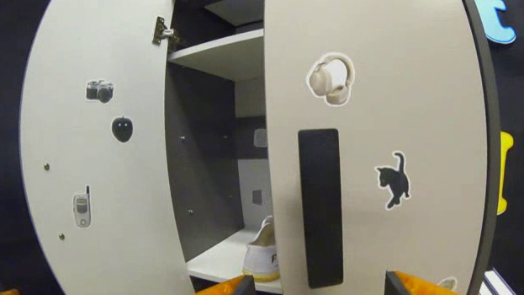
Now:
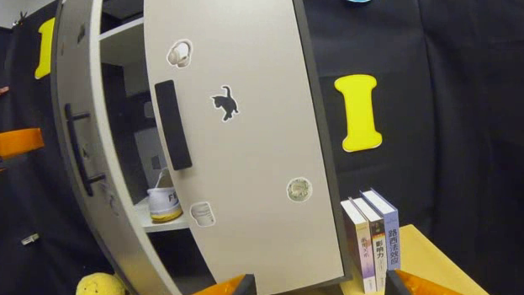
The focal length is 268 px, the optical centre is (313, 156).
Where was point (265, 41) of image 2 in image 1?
[450, 93]
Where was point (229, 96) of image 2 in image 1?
[401, 170]
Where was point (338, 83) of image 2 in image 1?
hidden
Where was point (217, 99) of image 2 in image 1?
[384, 173]
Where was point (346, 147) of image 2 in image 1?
hidden
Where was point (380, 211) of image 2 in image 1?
out of view
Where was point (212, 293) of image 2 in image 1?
on the gripper
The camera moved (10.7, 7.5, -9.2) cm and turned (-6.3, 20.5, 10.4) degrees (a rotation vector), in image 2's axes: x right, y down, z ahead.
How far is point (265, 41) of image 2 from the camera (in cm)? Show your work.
Match in image 1: (450, 93)
Lens distortion: too large to triangulate
Depth by eye ≈ 37.3 cm
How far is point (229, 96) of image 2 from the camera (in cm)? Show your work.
Match in image 1: (401, 170)
Lens distortion: too large to triangulate
Depth by eye ≈ 36.8 cm
